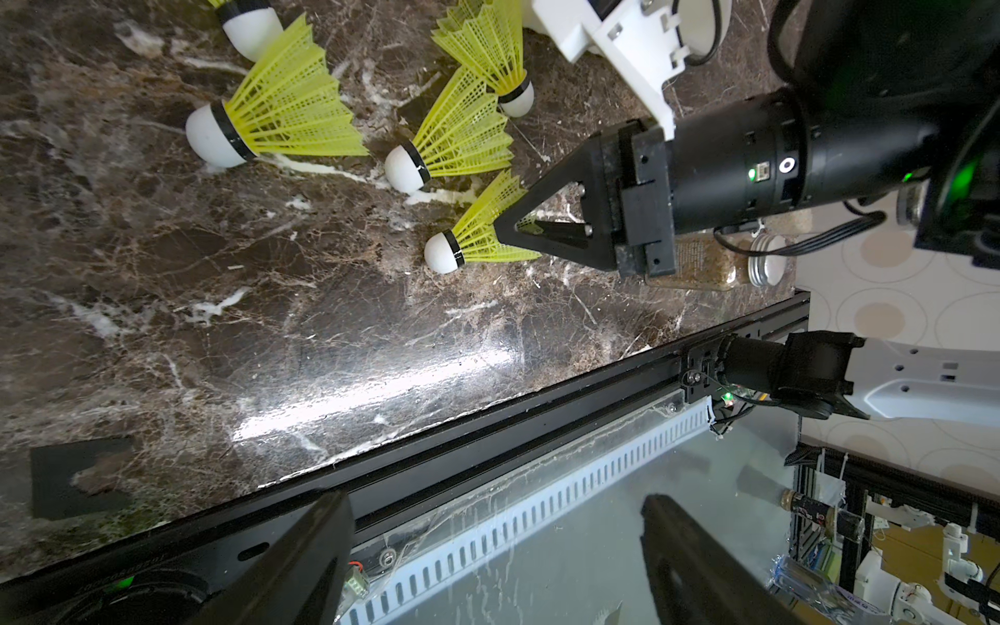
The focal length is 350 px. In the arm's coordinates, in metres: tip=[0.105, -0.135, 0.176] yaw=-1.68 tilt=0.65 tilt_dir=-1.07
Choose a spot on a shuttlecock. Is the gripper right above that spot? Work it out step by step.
Shuttlecock: pixel (286, 113)
Where the gripper would land: (363, 364)
Offset right in the picture ≈ -0.039 m
Offset up in the picture ≈ 0.132 m
Picture right, in the arm's axes = (cos(yaw), sin(yaw)) = (cos(-1.68), sin(-1.68)) = (-0.109, -0.994)
Picture up, in the arm's axes = (-sin(yaw), cos(yaw)) = (0.994, -0.109)
Move = offset right × picture right + offset up × picture up = -0.039 × (-0.109, -0.994) + 0.132 × (0.994, -0.109) = (0.135, 0.024) m
Target = tip + move = (0.105, -0.135) + (0.135, 0.024) = (0.240, -0.111) m
Distance to move = √(0.135² + 0.024²) = 0.137 m
Lined up (within 0.02 m)? 0.137 ≥ 0.02, so no
